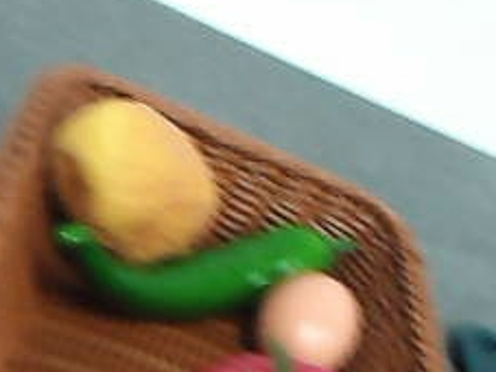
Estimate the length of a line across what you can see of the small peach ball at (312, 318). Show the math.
Physical size ≈ 4.6 cm
Edge pixels: (262, 301), (361, 335)
Size in pixels = sqrt((361 - 262)^2 + (335 - 301)^2) = 105 px
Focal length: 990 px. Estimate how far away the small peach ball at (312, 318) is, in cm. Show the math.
Depth = focal length * physical size / size in pixels = 990 * 4.6 / 105 = 43.4 cm
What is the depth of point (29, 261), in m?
0.39
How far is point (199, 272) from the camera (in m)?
0.42
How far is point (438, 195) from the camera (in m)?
0.70
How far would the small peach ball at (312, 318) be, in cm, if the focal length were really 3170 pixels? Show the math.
Depth = focal length * physical size / size in pixels = 3170 * 4.6 / 105 = 138.9 cm
